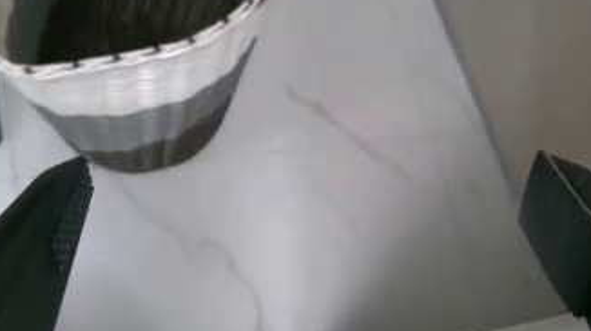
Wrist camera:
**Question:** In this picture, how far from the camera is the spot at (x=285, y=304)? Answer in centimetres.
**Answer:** About 100.7 cm

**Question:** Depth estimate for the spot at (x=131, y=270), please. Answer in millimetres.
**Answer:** About 945 mm

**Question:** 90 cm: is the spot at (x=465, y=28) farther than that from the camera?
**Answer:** Yes

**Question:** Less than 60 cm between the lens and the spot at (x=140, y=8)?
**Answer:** No

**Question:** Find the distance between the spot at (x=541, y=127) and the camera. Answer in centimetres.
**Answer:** About 118.3 cm

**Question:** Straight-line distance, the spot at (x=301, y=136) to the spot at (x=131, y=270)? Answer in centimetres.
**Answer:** About 41.0 cm

